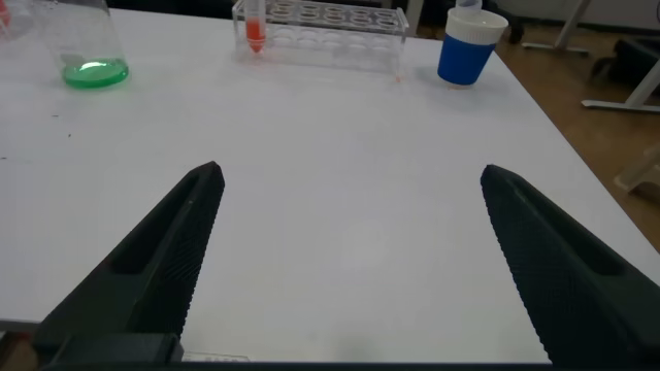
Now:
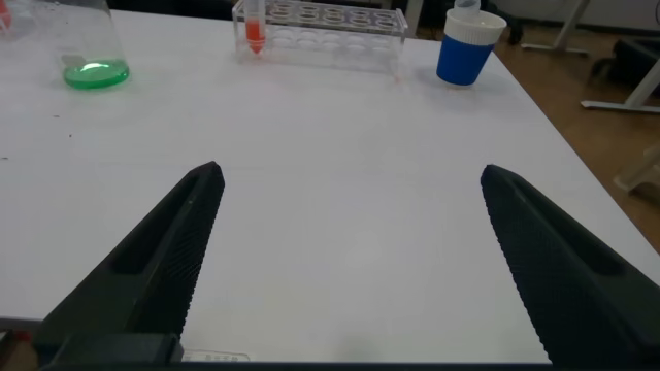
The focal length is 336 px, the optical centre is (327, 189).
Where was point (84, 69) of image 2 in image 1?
[83, 68]
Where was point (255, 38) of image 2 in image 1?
[255, 37]
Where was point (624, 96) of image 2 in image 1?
[625, 95]
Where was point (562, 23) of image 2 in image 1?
[563, 22]
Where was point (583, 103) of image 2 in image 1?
[583, 102]
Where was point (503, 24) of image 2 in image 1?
[505, 23]
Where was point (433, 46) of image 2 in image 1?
[434, 46]
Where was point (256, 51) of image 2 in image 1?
[256, 50]
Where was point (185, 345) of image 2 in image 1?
[184, 346]
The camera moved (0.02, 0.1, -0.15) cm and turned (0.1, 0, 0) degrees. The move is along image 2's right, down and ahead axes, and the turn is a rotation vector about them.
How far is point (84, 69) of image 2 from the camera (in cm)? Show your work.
In image 1: (83, 68)
Lens distortion: small
With the camera's turn undone = (83, 68) rotated by (-0.1, 0, 0) degrees = (83, 69)
Parallax in x = 83 − 84 = -1 px, too small to triangulate
Depth by eye ≈ 38.8 cm
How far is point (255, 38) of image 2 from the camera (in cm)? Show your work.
In image 1: (255, 37)
Lens distortion: small
With the camera's turn undone = (255, 37) rotated by (-0.1, 0, 0) degrees = (255, 38)
Parallax in x = 255 − 255 = 0 px, too small to triangulate
Depth by eye ≈ 47.7 cm
